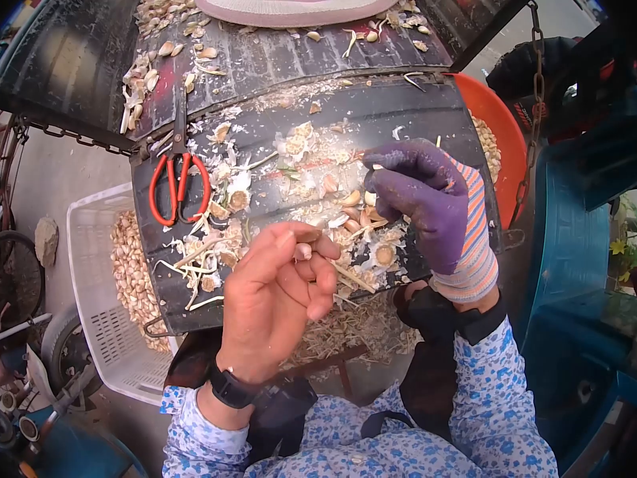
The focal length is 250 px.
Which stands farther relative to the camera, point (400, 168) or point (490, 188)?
point (490, 188)

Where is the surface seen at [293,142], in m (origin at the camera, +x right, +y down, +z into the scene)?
(-0.030, -0.119, 0.283)

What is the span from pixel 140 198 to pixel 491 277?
1.417ft

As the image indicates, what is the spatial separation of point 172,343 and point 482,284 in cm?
50.9

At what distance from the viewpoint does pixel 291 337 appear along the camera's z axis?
19.1 cm

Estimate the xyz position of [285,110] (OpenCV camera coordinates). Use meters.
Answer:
(-0.042, -0.169, 0.287)

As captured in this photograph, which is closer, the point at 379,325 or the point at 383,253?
the point at 383,253

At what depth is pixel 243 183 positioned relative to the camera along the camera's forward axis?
0.285 meters

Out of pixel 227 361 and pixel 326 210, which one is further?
pixel 326 210

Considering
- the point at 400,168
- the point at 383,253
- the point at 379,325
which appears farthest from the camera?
the point at 379,325

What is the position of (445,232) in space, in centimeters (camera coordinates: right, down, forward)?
(8.2, -0.4, 14.4)

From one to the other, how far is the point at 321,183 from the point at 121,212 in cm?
69.0

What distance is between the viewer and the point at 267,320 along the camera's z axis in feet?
0.580

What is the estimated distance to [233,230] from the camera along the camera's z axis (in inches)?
11.41

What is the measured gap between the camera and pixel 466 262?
14.9 cm

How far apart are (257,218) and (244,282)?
14.2 centimetres

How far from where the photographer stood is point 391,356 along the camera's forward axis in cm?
71.4

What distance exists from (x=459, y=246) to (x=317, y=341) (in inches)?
24.53

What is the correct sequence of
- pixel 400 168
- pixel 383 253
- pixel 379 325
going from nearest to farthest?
pixel 400 168 → pixel 383 253 → pixel 379 325

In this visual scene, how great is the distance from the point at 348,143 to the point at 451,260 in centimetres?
20.4

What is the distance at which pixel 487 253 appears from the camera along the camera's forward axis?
0.152 metres

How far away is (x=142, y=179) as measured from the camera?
29.3cm

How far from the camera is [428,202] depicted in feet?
0.486
